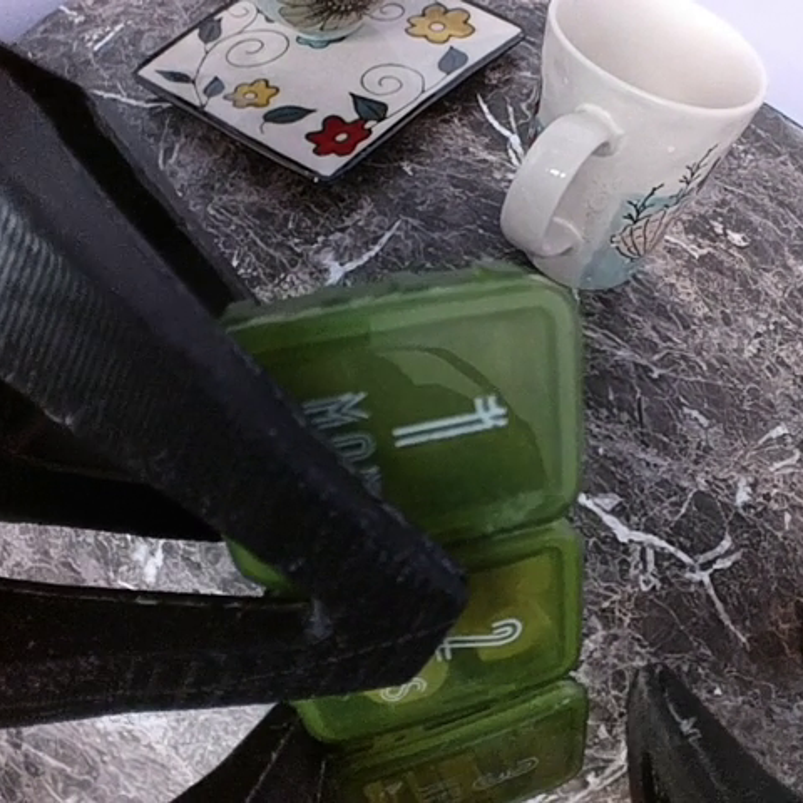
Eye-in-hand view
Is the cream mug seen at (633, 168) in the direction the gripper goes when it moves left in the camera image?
no
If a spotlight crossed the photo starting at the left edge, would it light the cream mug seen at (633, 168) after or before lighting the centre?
after
